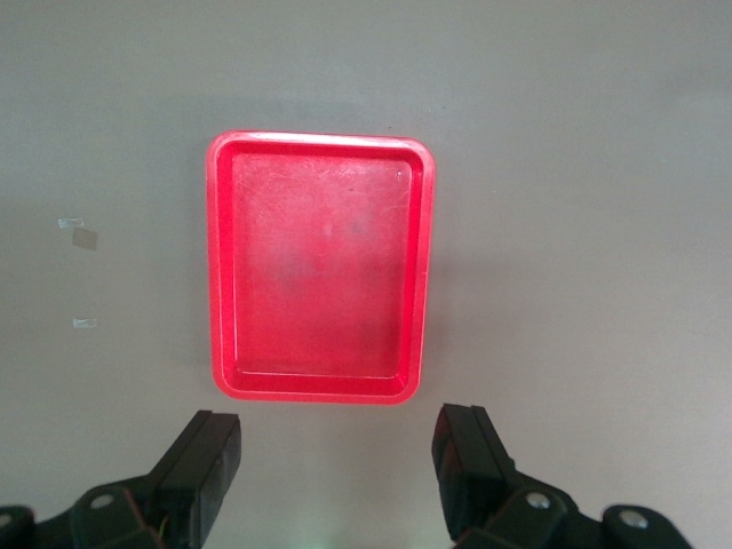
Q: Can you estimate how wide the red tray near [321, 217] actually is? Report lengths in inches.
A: 10.4 in
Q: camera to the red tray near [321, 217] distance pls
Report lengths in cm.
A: 55.0 cm
